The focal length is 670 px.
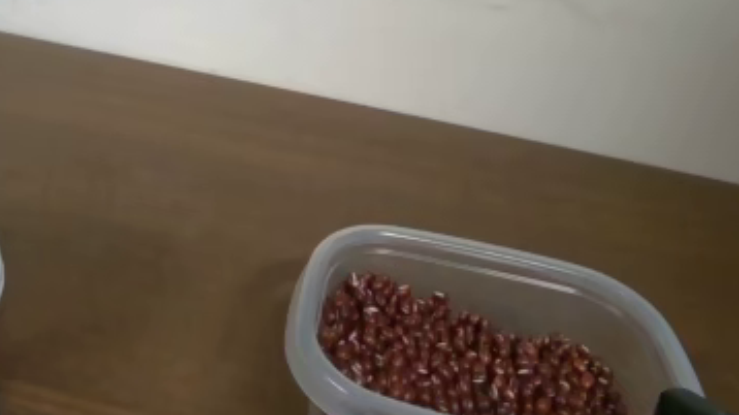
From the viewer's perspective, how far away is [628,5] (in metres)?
0.568

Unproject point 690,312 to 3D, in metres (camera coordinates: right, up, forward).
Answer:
(0.207, -0.067, 0.448)

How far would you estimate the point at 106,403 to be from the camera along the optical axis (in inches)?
11.48

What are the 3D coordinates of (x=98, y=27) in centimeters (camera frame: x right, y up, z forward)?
(-25.5, 16.9, 60.6)

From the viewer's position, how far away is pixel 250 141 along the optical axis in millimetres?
524

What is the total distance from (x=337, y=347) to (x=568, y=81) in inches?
16.55

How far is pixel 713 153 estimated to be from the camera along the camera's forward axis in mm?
633

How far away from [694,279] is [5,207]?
45.9cm

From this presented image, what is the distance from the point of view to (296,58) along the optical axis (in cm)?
61.1

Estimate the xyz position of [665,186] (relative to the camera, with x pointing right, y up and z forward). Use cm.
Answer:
(26.1, 1.9, 60.8)

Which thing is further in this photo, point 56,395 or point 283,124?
point 283,124

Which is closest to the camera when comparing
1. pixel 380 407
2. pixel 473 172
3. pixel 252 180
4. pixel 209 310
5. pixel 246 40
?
pixel 380 407

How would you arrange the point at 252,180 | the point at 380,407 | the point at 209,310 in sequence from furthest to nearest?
the point at 252,180 > the point at 209,310 > the point at 380,407

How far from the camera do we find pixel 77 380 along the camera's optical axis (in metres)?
0.299

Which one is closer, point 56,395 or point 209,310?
point 56,395

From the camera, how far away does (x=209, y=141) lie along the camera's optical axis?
1.676ft

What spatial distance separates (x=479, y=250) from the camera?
1.057ft

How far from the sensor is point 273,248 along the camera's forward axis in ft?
1.351

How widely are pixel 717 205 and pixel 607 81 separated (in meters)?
0.142

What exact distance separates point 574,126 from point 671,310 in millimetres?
230

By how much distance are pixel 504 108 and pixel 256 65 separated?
23.3cm

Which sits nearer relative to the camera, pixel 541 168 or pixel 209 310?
pixel 209 310

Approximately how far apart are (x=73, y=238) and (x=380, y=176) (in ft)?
0.756
